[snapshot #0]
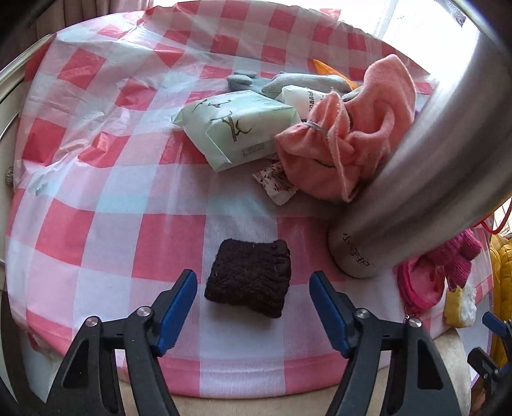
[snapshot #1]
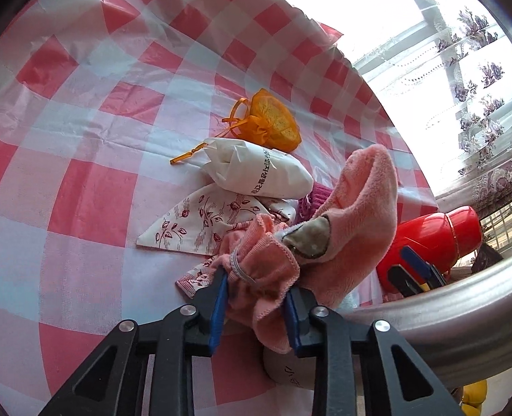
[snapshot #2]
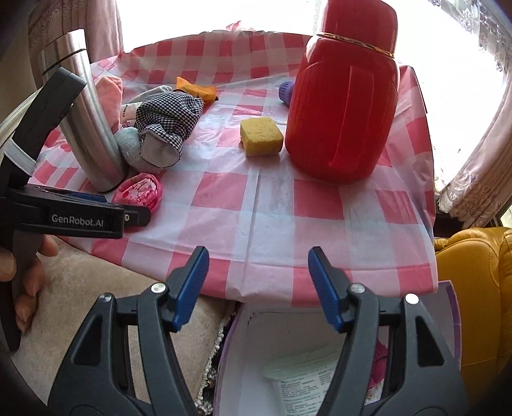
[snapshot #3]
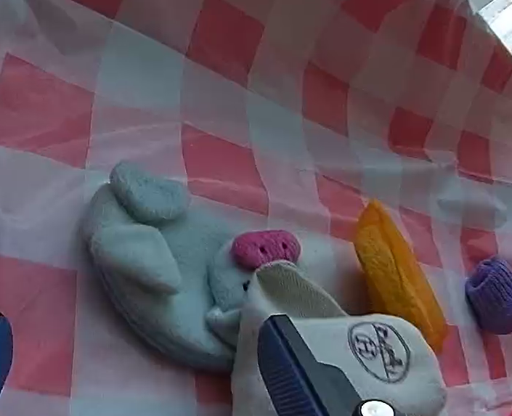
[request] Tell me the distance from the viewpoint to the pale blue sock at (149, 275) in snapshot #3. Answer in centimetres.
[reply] About 17.0 centimeters
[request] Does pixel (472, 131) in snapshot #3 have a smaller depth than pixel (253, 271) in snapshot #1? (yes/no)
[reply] No
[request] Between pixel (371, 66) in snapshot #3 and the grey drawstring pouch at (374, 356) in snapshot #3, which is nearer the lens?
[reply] The grey drawstring pouch at (374, 356) in snapshot #3
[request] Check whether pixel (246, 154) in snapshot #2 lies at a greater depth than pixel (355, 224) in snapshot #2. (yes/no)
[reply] Yes
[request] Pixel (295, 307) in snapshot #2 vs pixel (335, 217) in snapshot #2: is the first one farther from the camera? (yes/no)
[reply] No
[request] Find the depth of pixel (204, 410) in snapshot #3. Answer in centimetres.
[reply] About 18.1 centimeters
